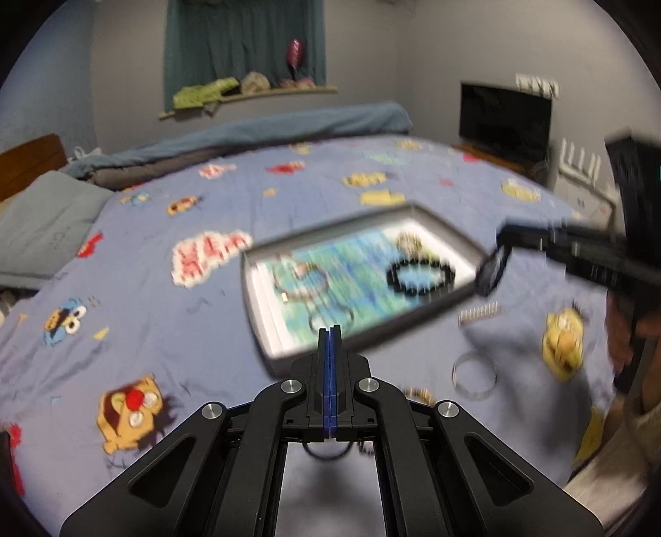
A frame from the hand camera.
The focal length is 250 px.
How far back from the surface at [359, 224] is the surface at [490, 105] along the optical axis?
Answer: 0.731 meters
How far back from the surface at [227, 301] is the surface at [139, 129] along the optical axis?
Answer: 1.134 meters
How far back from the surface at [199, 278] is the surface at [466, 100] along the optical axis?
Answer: 0.947 meters
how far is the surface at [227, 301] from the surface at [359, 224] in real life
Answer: 0.226 meters
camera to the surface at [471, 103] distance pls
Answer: 1.252 meters
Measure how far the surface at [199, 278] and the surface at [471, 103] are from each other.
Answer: 1.880 meters
